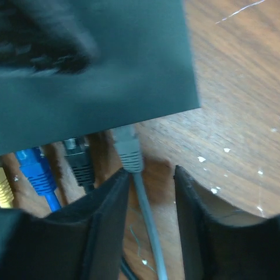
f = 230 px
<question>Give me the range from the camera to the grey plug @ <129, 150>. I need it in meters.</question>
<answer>0.134m.</answer>
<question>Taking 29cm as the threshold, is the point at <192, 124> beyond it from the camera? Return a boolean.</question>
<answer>False</answer>
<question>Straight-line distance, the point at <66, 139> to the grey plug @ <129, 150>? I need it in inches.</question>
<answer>1.4in.</answer>
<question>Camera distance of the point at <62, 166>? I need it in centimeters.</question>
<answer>15.7cm.</answer>
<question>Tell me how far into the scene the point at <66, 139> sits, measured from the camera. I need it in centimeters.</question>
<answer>12.9cm.</answer>
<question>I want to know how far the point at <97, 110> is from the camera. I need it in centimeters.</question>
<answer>12.5cm.</answer>
